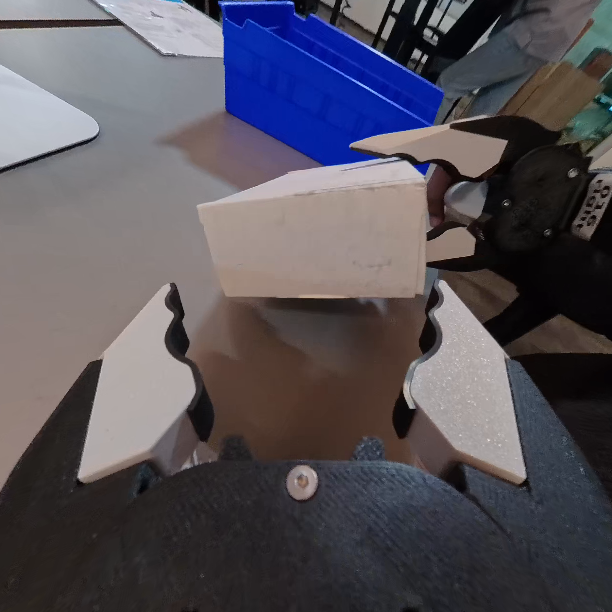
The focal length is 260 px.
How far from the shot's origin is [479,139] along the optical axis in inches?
6.82

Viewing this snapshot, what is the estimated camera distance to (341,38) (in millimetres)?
410

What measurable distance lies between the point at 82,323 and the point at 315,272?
15.1cm

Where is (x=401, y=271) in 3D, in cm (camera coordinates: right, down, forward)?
(4.6, -1.7, 12.5)

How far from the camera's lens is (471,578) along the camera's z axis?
0.131 ft

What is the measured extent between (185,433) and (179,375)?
0.02m

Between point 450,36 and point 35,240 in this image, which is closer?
point 35,240

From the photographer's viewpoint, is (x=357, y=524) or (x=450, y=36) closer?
(x=357, y=524)

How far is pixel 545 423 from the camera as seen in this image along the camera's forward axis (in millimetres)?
65

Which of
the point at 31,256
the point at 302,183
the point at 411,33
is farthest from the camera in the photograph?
the point at 411,33

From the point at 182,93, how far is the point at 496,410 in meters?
0.47

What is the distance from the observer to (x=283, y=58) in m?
0.29

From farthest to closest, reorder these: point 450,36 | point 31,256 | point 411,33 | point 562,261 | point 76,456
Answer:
point 411,33
point 450,36
point 562,261
point 31,256
point 76,456

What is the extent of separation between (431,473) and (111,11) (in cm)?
69.2

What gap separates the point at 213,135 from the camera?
32.4 centimetres

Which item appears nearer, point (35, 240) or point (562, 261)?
point (35, 240)

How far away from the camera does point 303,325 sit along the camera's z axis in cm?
21.9

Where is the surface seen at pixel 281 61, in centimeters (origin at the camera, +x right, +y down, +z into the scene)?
(-2.7, -27.7, 29.4)

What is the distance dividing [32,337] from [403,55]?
2.47 m

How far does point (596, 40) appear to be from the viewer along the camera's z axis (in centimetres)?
350.0

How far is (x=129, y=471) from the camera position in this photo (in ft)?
0.18

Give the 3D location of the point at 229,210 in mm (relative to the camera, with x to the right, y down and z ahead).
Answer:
(-37, -47, 128)

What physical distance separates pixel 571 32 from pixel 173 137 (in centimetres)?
211.0
